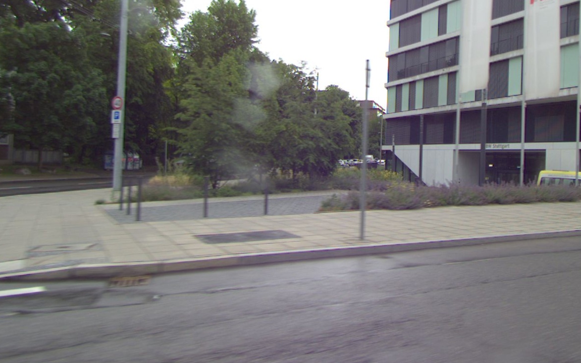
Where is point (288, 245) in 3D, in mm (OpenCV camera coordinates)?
(-17, 1031, 8323)

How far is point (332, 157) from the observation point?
1099 inches

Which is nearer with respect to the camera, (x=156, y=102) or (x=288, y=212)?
(x=288, y=212)

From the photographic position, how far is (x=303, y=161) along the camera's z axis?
76.7ft

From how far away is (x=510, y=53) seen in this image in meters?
38.2

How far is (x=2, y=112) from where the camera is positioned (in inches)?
1309

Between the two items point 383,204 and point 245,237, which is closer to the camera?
point 245,237

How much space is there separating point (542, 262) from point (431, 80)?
144 ft

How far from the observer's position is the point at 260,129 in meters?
20.8

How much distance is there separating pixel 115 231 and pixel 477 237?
23.4 ft

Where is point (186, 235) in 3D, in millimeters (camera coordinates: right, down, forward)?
(-1912, 962, 9290)

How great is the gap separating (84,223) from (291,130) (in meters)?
11.1

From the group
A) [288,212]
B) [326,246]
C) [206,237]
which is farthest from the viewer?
[288,212]

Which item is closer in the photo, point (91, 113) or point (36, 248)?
point (36, 248)

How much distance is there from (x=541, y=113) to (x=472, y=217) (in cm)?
3093

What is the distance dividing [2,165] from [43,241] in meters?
33.4

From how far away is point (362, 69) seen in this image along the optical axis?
8.23 metres

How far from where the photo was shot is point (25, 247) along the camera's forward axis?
28.1ft

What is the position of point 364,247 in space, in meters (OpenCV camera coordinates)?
(1.25, 1.06, 8.13)

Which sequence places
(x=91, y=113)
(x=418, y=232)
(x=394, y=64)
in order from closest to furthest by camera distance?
(x=418, y=232), (x=91, y=113), (x=394, y=64)

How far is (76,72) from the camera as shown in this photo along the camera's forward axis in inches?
1356

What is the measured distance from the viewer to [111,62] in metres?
42.0

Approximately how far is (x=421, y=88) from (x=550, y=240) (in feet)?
141
